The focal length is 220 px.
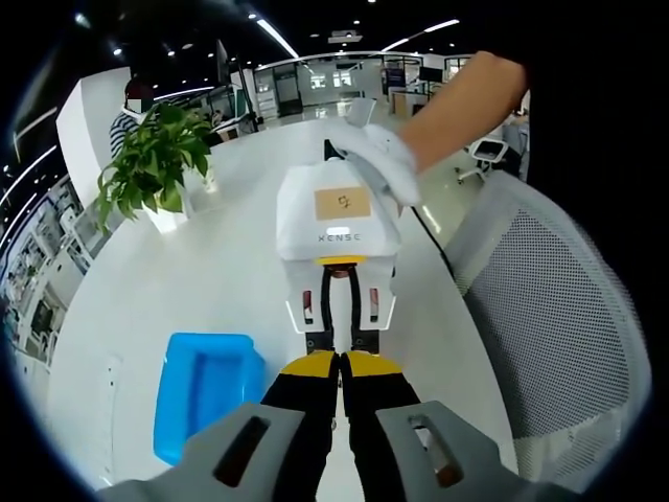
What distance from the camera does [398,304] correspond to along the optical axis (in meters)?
0.272

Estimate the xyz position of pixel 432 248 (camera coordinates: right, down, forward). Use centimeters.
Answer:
(15.1, -0.6, 33.8)

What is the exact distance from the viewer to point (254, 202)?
1.721ft

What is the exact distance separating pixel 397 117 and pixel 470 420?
217.78 inches

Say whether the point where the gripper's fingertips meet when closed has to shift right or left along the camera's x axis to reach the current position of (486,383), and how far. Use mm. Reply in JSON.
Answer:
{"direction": "right", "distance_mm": 161}

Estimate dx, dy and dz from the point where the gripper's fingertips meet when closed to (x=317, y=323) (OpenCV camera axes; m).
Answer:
(-0.021, -0.003, 0.049)

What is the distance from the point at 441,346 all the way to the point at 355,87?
6254 mm

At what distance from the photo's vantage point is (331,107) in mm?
4934

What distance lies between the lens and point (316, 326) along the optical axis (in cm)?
16.4

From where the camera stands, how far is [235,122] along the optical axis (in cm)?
139.4

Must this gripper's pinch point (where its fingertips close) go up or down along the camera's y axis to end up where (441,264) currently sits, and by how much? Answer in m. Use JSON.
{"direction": "up", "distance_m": 0.040}

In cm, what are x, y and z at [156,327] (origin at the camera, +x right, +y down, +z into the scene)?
(-31.6, 13.1, 26.7)

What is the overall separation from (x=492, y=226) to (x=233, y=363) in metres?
0.377

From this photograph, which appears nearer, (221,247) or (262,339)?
(262,339)

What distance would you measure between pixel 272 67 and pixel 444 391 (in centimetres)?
652.9

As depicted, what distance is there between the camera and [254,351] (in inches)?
8.05

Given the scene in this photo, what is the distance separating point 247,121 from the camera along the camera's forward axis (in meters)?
1.619

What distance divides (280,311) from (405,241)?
226mm

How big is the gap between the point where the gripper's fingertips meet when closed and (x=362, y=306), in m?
0.052

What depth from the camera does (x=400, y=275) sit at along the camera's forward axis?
0.306 meters

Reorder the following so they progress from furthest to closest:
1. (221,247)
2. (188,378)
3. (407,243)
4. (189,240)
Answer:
(189,240) → (221,247) → (407,243) → (188,378)

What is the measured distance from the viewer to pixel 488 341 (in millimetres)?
233

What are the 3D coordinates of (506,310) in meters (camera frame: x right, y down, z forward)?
(0.211, 0.074, 0.215)

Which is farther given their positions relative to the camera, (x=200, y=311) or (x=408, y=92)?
(x=408, y=92)

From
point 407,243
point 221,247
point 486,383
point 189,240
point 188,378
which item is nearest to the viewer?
point 486,383

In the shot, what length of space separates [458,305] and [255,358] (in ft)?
0.835
